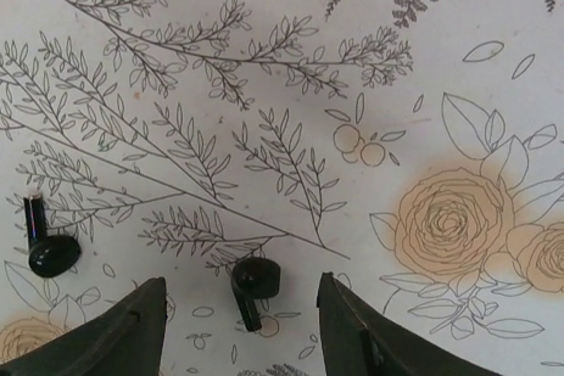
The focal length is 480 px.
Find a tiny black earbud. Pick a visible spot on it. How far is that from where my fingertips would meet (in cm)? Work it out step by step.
Where the fingertips would meet: pixel (242, 289), depth ~ 14.9 cm
Tiny black earbud: pixel (255, 278), depth ~ 16.8 cm
Ahead = object depth - fingertip depth = 16.8 - 14.9 = 1.9 cm
Right of the fingertips ~ 0.4 cm
Down from the fingertips ~ -0.2 cm
Total distance = sqrt(ahead**2 + right**2 + down**2) = sqrt(1.9**2 + 0.4**2 + (-0.2)**2) = 2.0 cm
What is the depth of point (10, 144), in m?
0.17
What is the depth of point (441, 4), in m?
0.15
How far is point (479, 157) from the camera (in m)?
0.16
